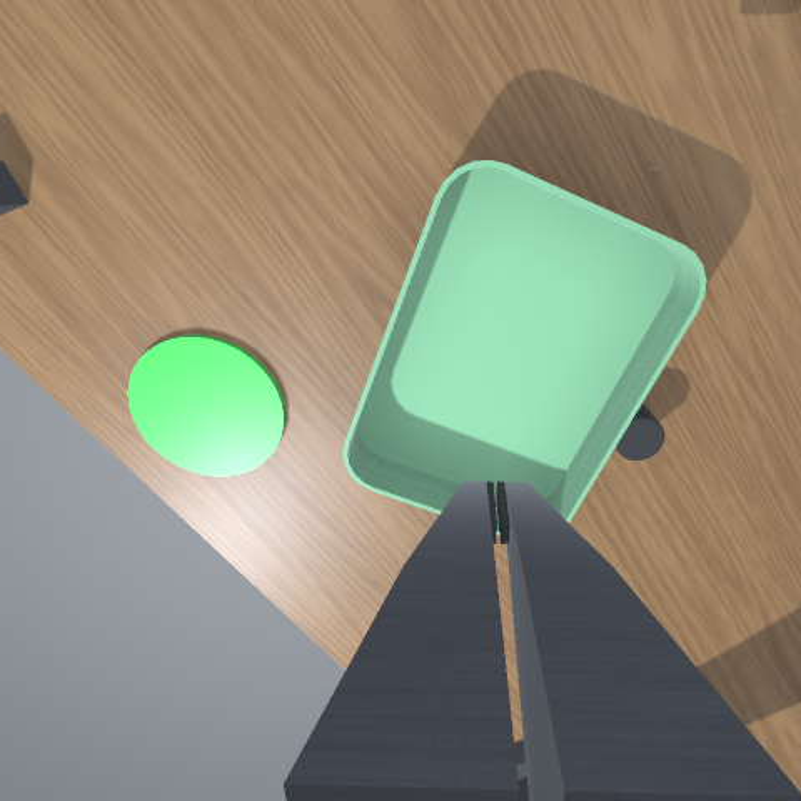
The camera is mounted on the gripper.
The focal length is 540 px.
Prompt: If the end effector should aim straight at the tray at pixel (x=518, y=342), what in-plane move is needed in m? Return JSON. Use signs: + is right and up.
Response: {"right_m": 0.019, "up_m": 0.006}

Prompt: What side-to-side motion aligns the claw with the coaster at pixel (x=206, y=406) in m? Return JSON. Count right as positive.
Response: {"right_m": -0.152}

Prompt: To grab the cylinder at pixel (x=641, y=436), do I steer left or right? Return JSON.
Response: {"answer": "right"}

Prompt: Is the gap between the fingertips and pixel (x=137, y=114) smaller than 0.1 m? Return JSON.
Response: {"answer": false}

